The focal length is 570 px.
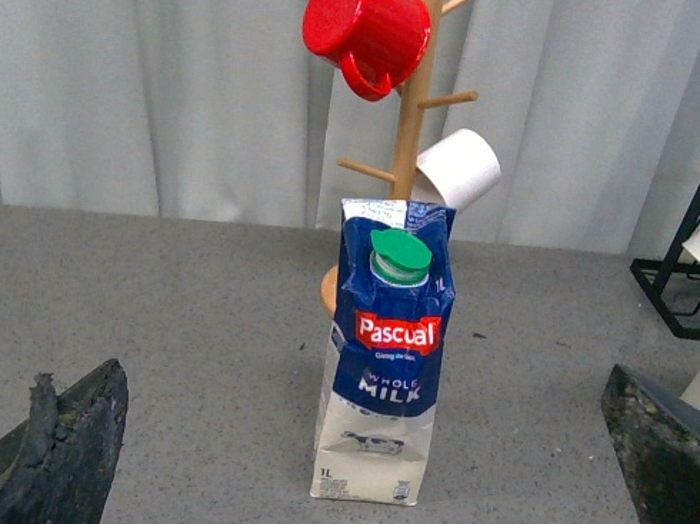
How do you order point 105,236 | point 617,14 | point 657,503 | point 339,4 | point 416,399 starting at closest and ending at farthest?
1. point 657,503
2. point 416,399
3. point 339,4
4. point 617,14
5. point 105,236

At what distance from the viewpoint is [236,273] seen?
613 millimetres

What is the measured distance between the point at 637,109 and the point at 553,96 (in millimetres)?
91

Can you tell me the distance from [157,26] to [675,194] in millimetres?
634

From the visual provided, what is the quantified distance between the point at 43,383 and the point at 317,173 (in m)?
0.615

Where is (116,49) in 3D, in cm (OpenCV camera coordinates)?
(-25.3, -23.0, 60.4)

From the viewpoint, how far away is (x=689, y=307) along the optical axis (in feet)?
2.102

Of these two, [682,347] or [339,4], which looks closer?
[339,4]

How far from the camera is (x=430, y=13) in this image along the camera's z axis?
445 mm

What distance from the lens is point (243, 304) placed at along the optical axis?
56.8 centimetres

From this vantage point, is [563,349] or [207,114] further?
[207,114]

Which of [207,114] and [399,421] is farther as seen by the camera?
[207,114]

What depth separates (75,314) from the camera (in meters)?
0.528

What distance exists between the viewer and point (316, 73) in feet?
2.054

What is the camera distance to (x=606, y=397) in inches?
4.02

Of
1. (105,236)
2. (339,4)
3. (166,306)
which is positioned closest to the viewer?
(339,4)

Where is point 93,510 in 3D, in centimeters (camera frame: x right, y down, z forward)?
(-3.9, 3.8, 8.3)

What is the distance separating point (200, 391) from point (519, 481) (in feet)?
0.843

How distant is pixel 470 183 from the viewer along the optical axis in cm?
52.5

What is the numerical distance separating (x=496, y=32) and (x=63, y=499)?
60.9cm

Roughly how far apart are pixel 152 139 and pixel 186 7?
15.4cm

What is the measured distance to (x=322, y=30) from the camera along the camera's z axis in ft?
1.373

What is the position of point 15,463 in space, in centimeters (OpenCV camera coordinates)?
(-4.2, 2.5, 6.7)
